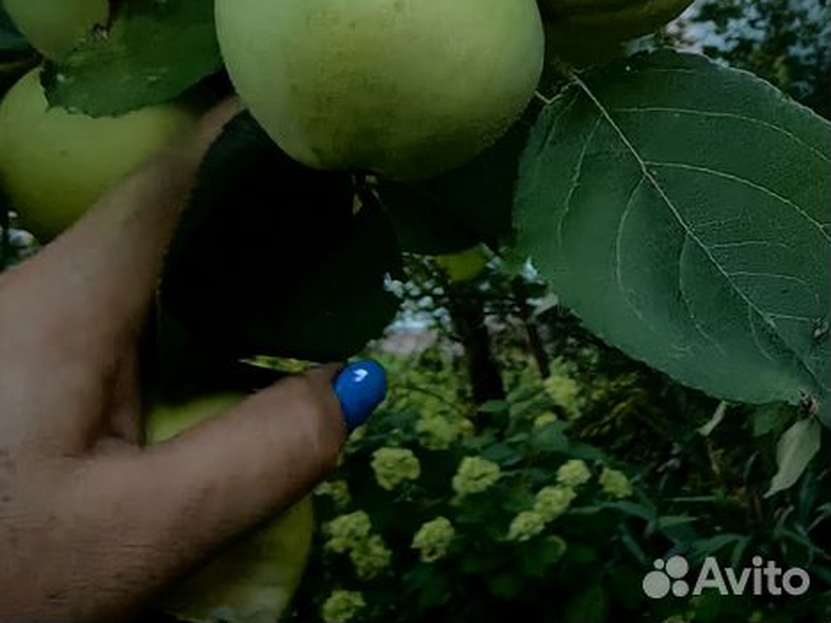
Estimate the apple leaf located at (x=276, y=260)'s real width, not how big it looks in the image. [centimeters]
5.6
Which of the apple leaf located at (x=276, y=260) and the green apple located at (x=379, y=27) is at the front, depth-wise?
green apple
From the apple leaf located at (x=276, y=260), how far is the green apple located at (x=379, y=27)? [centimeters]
9.7
